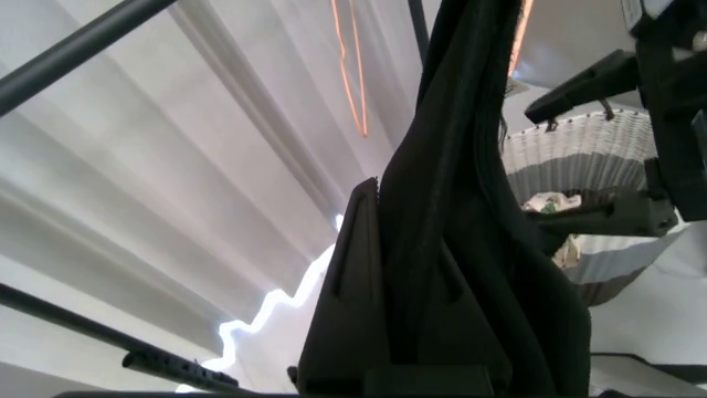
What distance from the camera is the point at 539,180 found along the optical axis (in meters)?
1.05

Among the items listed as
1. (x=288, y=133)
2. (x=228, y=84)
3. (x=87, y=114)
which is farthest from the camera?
(x=288, y=133)

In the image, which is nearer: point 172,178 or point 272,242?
point 172,178

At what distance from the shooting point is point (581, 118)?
2.858 feet

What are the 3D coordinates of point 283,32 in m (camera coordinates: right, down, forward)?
(-0.184, -0.454, 0.964)

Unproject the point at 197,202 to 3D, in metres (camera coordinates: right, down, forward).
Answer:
(-0.451, 0.006, 1.048)

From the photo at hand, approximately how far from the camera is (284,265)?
4.495 feet

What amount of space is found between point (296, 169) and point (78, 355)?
0.83m

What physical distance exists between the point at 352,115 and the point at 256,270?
25.65 inches

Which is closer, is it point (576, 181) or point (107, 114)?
point (107, 114)

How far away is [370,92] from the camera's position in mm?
1236

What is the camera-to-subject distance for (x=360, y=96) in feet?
3.98

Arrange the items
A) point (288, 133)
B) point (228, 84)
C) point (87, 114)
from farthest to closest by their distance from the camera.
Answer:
point (288, 133) > point (228, 84) > point (87, 114)

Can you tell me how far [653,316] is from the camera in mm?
959

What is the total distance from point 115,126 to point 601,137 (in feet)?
3.94

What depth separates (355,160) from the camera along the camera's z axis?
4.384 feet

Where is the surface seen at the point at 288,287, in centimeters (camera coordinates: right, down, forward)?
(-24.5, 34.2, 141.1)

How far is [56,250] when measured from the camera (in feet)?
2.89

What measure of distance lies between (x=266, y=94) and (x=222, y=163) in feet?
0.77

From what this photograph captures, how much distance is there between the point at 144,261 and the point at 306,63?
29.51 inches

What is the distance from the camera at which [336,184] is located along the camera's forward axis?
4.384 feet

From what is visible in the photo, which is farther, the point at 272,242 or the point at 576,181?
the point at 272,242

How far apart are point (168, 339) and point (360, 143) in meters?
0.94
